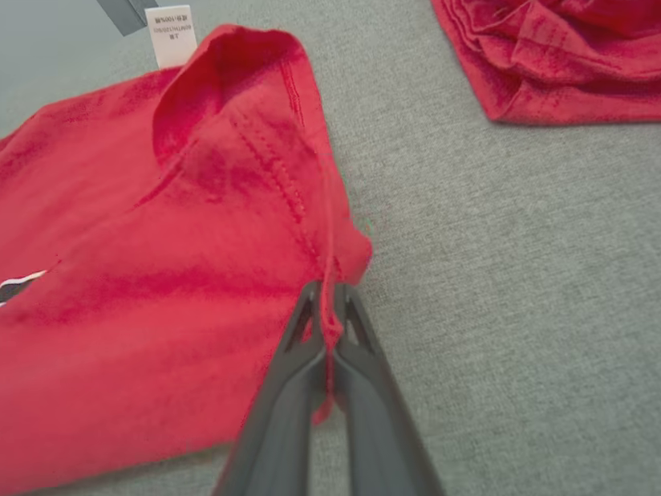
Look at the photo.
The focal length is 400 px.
I want to know how far the label seen at (170, 33) is from the camera.
approx. 221 millimeters
How far is the label seen at (170, 33) from point (233, 81)?
approx. 53 millimeters
Okay, point (233, 81) versus point (283, 161): which one's closer to the camera?
point (283, 161)
whats closer to the camera point (505, 307) or point (133, 168)
point (505, 307)
So how far away from us is point (225, 409) in this picture?
approx. 131 millimeters
Camera-to-point (624, 262) range?
approx. 135 millimeters
Calculate the distance from point (283, 161) to point (624, 262).
approx. 119 millimeters
Checking: how far is point (147, 388) from my camera right now?
approx. 133 millimeters
